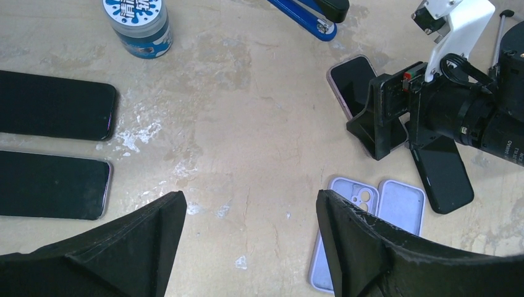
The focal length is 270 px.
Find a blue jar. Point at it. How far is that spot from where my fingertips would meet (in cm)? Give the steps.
Where the fingertips would meet: at (252, 196), depth ≈ 14.8 cm
Blue jar: at (137, 25), depth ≈ 27.7 cm
Ahead = object depth − fingertip depth = 27.7 − 14.8 = 12.9 cm
Right of the fingertips ≈ -12.7 cm
Down from the fingertips ≈ -15.7 cm
Straight-line distance = √(ahead² + right² + down²) = √(12.9² + (-12.7)² + (-15.7)²) = 24.0 cm
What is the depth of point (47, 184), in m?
0.294
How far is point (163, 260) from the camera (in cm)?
11.5
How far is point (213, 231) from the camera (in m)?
0.333
